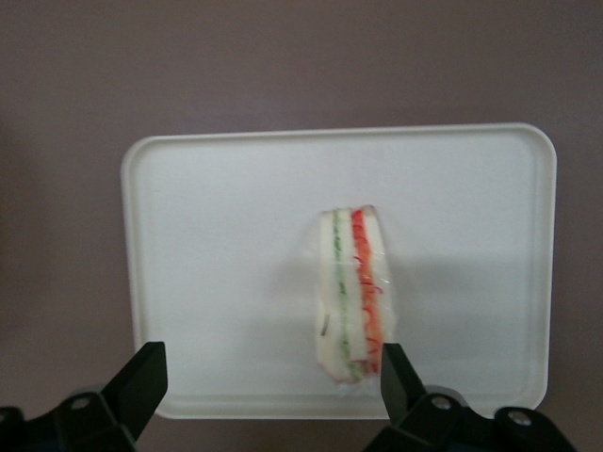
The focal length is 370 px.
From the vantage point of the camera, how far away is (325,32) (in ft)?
1.039

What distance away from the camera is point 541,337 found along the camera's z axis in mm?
332

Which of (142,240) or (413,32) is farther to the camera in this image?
(142,240)

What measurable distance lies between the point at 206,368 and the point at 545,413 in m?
0.321

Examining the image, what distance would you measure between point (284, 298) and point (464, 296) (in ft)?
0.543

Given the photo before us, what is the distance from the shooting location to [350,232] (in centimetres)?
30.1

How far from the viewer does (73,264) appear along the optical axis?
350 mm

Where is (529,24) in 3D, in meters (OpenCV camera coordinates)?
(0.190, -0.174, 0.308)

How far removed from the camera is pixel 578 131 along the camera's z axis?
313mm

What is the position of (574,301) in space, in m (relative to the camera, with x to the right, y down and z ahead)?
(0.244, 0.064, 0.328)

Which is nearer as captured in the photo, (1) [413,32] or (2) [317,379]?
(1) [413,32]

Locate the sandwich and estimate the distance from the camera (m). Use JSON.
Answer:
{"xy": [353, 297], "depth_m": 0.285}

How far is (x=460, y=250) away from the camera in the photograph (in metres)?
0.328

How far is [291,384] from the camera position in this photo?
1.145ft

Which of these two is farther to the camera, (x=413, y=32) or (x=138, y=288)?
(x=138, y=288)

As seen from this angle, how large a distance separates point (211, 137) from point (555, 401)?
399 mm

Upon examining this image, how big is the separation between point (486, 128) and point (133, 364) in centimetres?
31.9

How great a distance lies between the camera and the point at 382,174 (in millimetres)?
325
